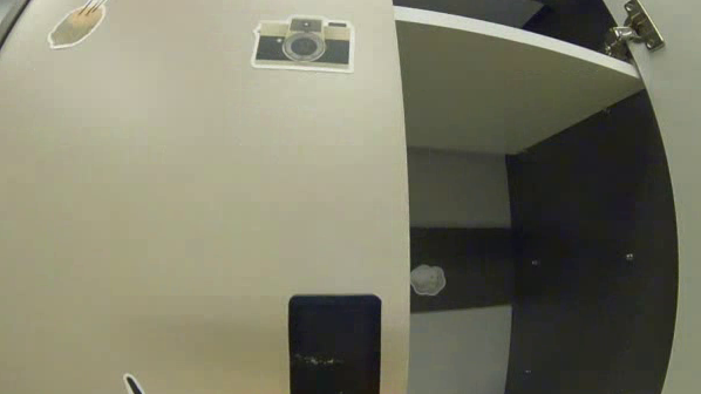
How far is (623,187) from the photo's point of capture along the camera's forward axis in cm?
28.5

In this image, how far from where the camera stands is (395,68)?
180 mm

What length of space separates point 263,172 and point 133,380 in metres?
0.123

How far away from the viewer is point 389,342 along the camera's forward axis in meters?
0.145

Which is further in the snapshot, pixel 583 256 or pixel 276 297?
pixel 583 256

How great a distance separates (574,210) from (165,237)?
0.388 m

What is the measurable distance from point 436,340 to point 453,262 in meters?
0.120

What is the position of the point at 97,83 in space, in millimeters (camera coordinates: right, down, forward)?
(-129, -69, 155)

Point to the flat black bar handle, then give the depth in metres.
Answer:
[334, 375], 0.107 metres

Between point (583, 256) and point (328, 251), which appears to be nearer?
point (328, 251)

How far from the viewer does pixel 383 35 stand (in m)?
0.184

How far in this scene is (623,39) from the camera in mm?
238

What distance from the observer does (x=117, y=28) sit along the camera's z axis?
0.538ft

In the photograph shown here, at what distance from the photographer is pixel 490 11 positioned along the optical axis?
389 millimetres

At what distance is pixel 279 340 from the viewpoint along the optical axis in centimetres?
14.3

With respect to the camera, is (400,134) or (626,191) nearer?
(400,134)

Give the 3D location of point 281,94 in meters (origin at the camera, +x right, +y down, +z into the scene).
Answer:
(-0.031, -0.055, 0.167)

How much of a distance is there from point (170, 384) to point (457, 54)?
11.23 inches
